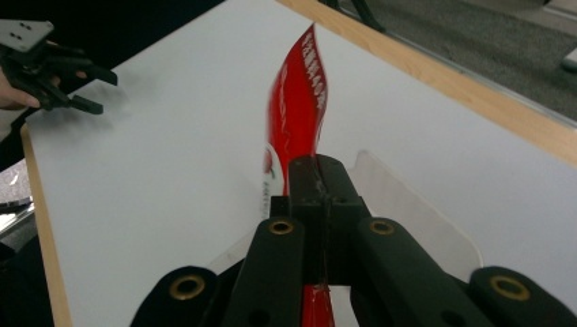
**When you look at this photo, can you tell me which of the two, the spot at pixel (168, 259) or the spot at pixel (128, 147), is positioned farther away from the camera that took it?**
spot at pixel (128, 147)

**Which sits further from the lens, the spot at pixel (252, 177) or the spot at pixel (297, 250)?**
spot at pixel (252, 177)

**In this picture, how far from the camera is the spot at pixel (49, 108) (millimeters)? Leave out the unit.**
418

